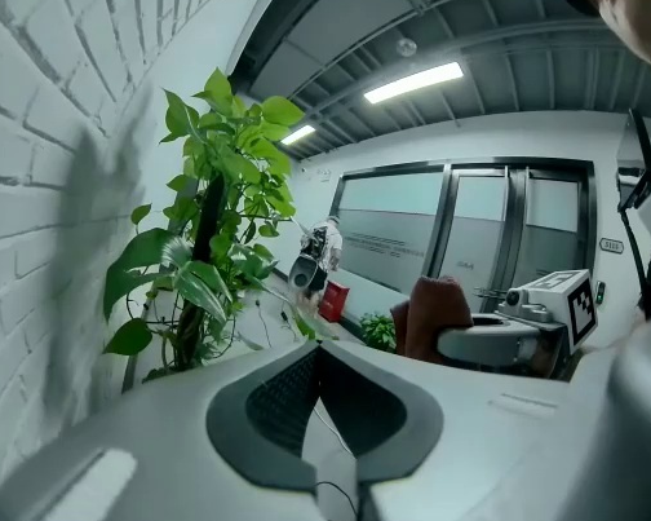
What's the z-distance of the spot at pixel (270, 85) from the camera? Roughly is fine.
Around 212 cm
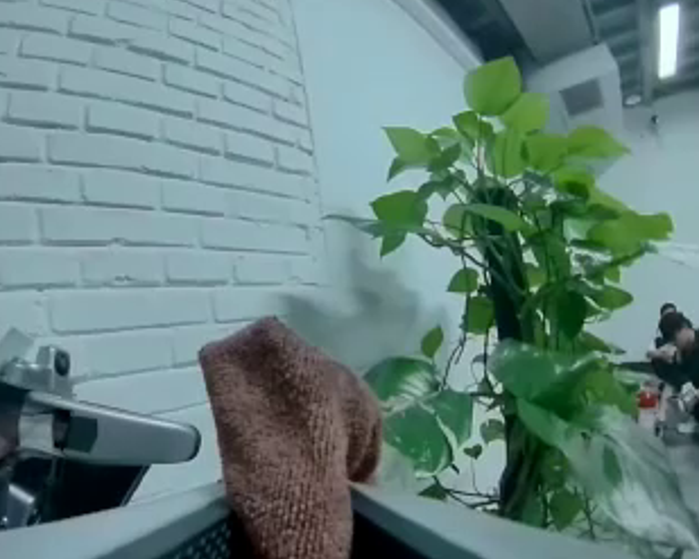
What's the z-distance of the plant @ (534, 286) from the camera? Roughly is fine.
Around 70 cm
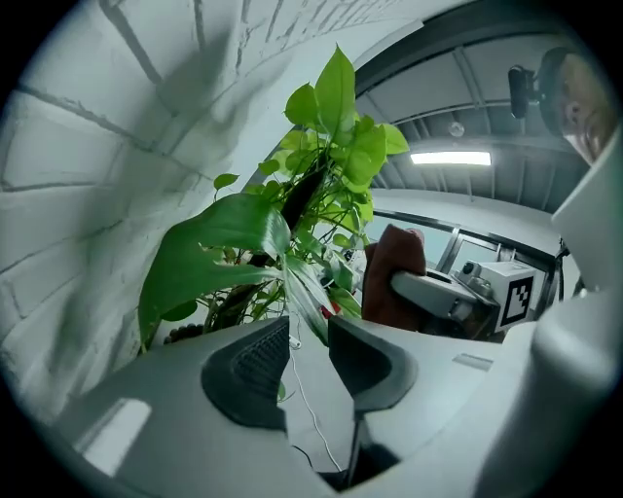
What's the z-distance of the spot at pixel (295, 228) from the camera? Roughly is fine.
Around 49 cm
